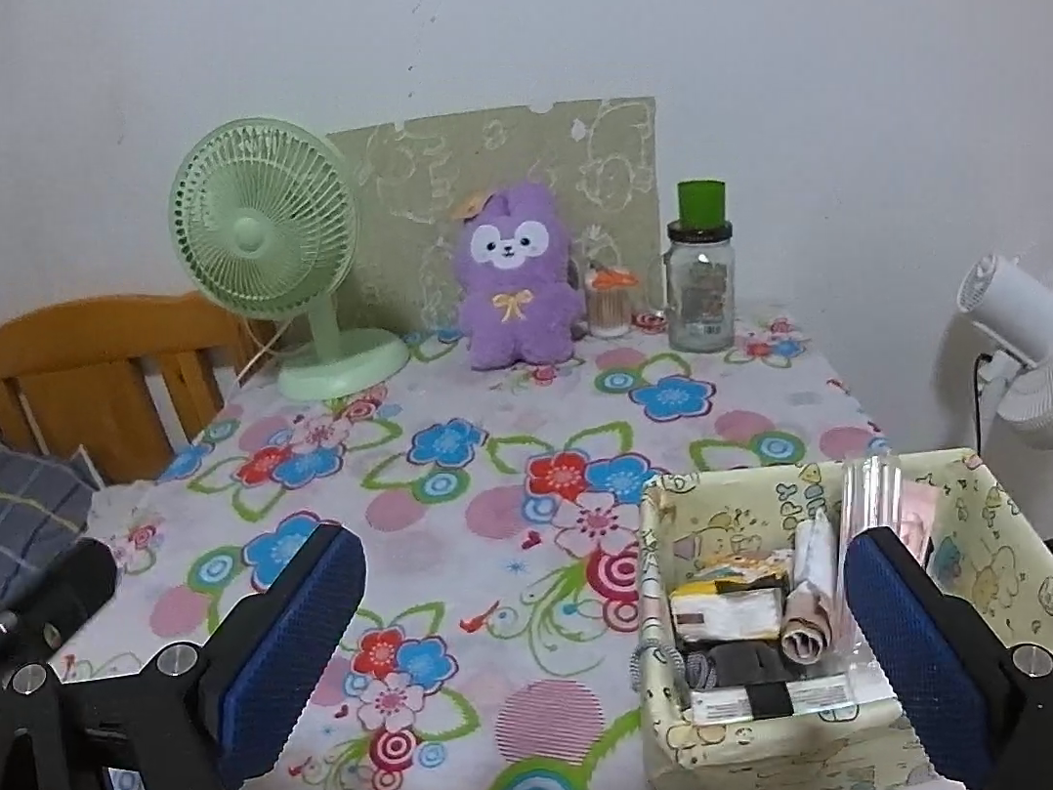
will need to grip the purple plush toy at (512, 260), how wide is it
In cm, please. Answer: 12.8
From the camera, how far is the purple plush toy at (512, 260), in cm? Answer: 67.0
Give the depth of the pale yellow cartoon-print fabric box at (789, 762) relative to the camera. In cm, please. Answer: 17.5
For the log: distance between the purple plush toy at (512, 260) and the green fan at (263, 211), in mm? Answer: 282
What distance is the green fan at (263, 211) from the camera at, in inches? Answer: 19.9
